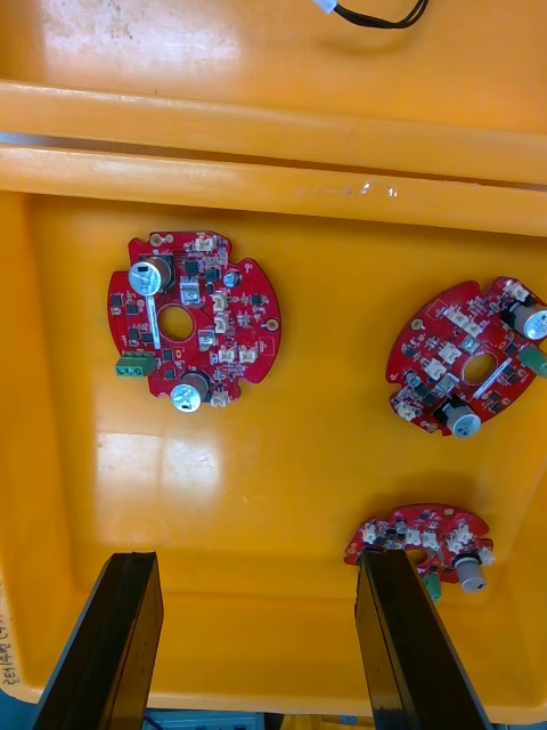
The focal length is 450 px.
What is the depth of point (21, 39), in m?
0.188
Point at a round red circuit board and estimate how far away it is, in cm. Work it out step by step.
Pixel: (432, 358)
Edge pixels: (411, 422), (523, 287)
Apparent size = sqrt((523 - 411)**2 + (422 - 287)**2) = 175 px
Physical size ~ 9.0 cm
Distance from the camera = focal length * physical size / apparent size = 450 * 9.0 / 175 = 23.1 cm
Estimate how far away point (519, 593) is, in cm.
29.5
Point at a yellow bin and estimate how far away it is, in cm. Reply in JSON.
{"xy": [301, 140], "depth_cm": 14.6}
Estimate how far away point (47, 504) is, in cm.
26.4
